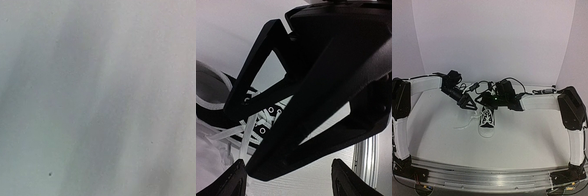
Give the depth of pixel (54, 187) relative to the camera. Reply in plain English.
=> The camera is 28.7 cm from pixel (54, 187).
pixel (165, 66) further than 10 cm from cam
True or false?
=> true
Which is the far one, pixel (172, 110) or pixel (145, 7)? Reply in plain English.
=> Pixel (145, 7) is further.
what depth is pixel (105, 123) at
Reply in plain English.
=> 28.2 cm, roughly.
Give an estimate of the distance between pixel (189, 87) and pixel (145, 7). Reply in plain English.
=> Somewhere around 10.7 cm.
